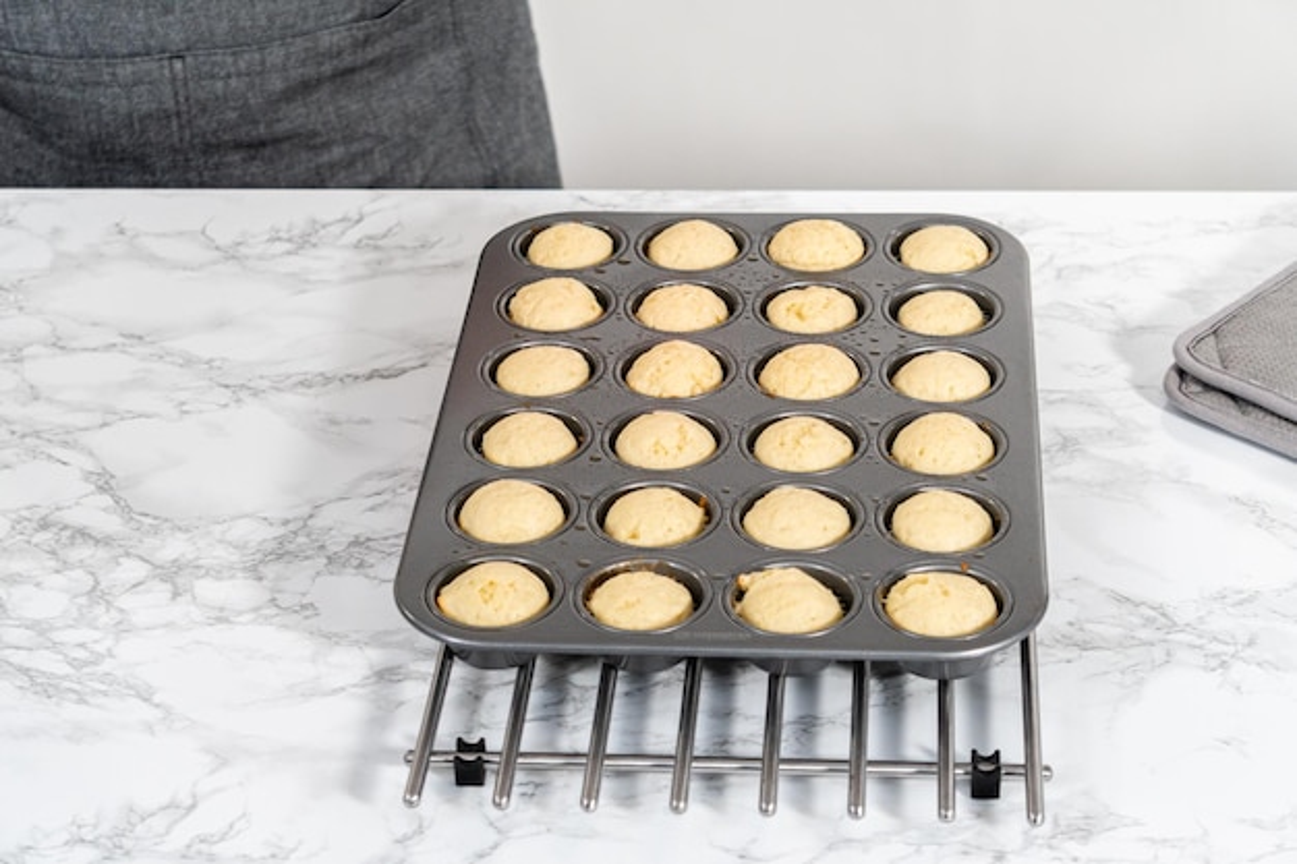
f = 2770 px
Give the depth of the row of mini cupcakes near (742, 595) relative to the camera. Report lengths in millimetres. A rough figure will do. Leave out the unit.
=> 1181
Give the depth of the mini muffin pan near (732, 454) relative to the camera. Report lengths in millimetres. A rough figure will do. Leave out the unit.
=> 1262
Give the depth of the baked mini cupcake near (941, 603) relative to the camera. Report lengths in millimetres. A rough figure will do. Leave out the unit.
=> 1152
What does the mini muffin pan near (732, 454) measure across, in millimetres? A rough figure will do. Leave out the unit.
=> 278
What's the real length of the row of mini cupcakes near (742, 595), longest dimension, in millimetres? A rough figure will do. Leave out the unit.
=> 245
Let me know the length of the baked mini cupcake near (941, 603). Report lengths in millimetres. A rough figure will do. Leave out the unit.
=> 48
